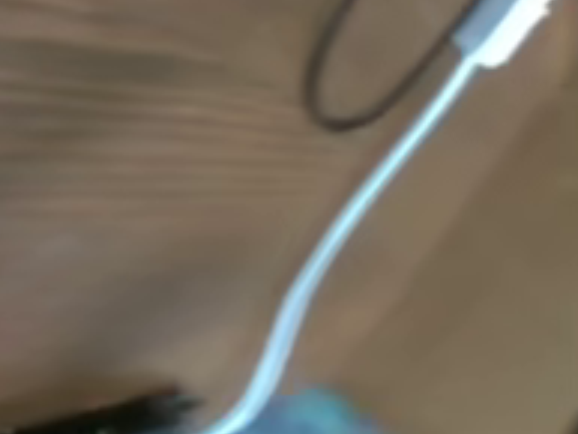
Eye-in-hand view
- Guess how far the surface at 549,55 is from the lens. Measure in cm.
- ~86.6 centimetres
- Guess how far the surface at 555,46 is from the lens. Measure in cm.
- ~84.8 centimetres
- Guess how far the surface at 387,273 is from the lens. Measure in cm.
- ~92.0 centimetres
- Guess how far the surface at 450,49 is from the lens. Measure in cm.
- ~62.6 centimetres
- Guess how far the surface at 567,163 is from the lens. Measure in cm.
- ~97.9 centimetres
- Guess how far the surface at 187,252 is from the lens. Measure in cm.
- ~53.0 centimetres
